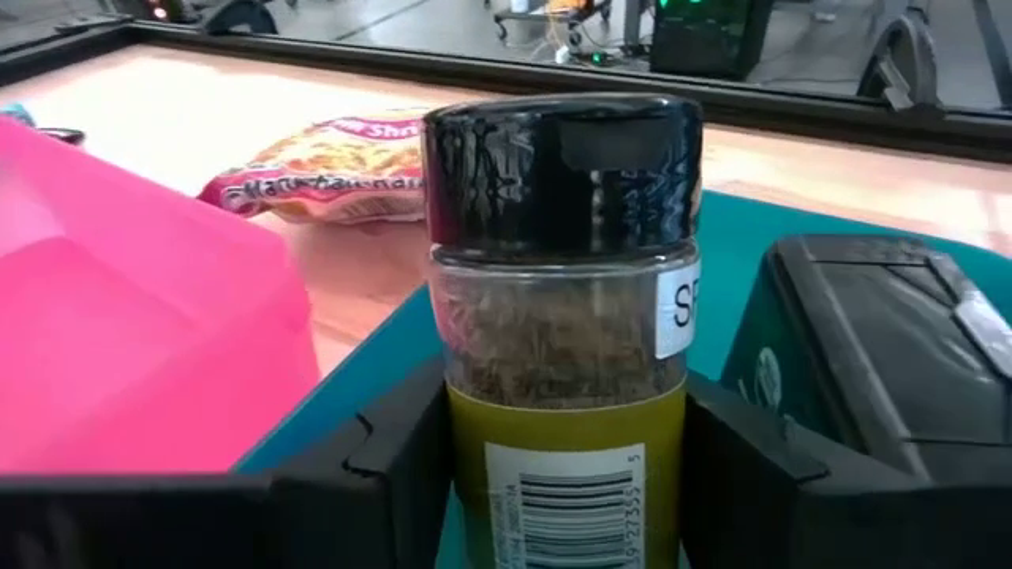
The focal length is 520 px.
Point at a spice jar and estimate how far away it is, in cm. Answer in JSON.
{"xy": [563, 171], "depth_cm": 6.5}
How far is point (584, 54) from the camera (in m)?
2.970
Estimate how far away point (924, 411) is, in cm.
6.9
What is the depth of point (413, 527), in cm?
7.1
